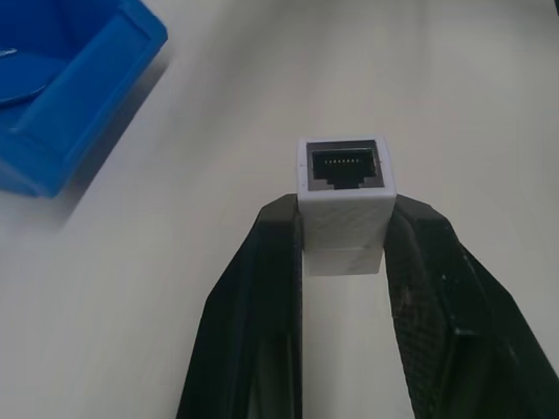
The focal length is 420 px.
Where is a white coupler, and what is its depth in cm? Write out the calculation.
Location: (342, 197)
Edge pixels: (299, 208), (394, 205)
Span in the image = sqrt((394 - 299)**2 + (208 - 205)**2) = 95 px
Actual span ~ 2.0 cm
Depth = focal length * actual span / span in the image = 420 * 2.0 / 95 = 8.8 cm
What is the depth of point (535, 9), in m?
0.340
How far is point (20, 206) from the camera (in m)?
0.207
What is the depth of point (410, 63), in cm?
28.1
